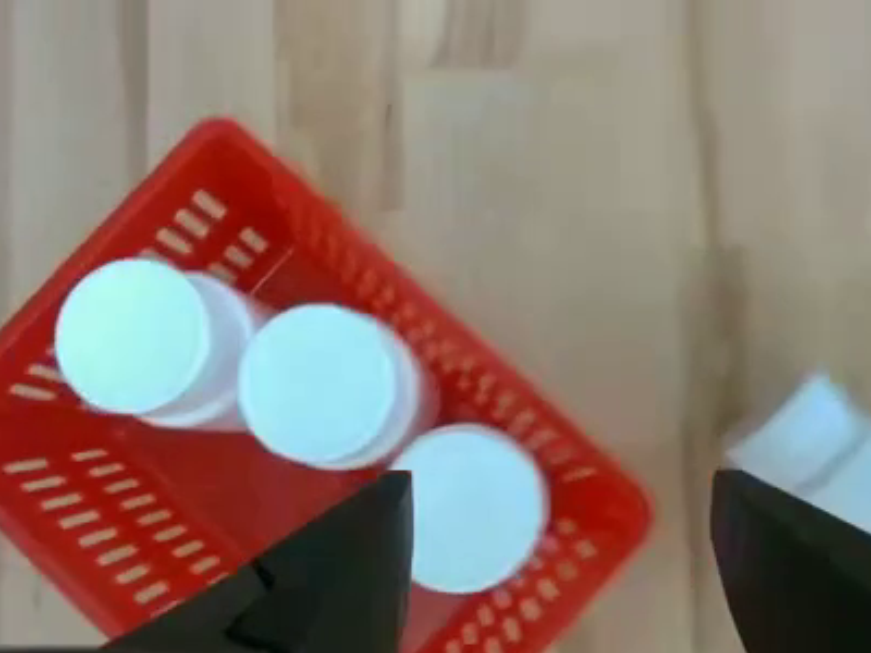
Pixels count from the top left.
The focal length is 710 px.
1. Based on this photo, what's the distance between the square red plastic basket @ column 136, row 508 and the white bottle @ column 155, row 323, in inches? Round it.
roughly 3 inches
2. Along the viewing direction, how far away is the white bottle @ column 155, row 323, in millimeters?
Maybe 159 millimeters.
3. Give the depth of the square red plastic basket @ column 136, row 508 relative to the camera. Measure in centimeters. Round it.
I'd say 21 centimeters.
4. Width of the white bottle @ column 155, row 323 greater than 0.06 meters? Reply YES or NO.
NO
